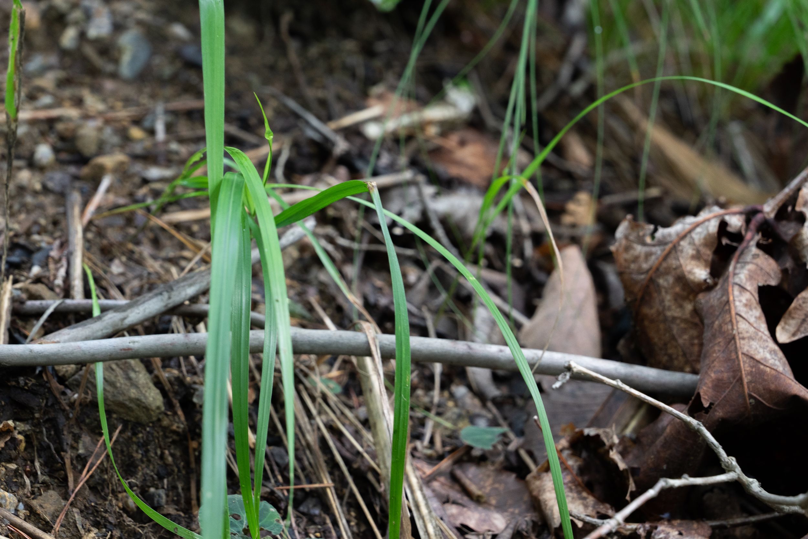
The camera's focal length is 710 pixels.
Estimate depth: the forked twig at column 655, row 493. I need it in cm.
about 25 centimetres
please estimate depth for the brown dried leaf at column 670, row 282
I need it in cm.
about 34 centimetres
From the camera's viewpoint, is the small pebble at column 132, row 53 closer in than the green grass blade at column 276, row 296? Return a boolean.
false
